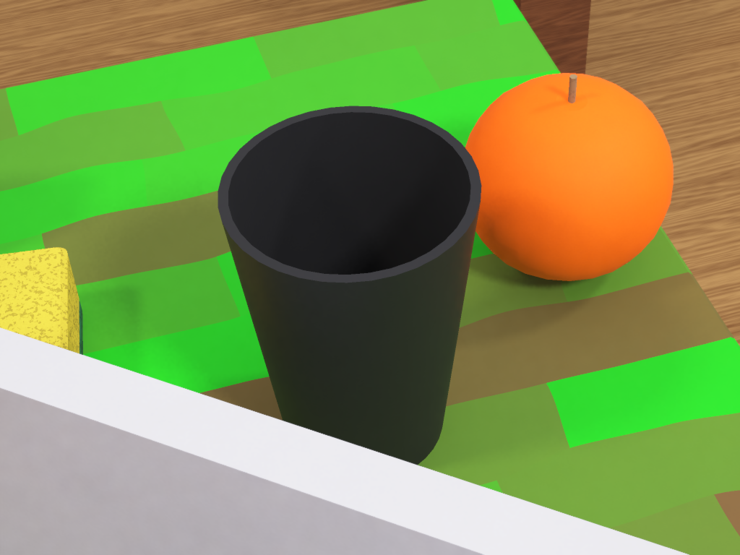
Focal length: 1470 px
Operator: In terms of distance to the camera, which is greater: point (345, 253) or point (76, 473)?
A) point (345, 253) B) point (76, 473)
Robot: A
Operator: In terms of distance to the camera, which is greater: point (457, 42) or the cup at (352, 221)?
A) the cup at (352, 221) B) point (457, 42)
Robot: B
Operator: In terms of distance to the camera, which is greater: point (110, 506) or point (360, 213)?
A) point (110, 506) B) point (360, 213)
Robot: B
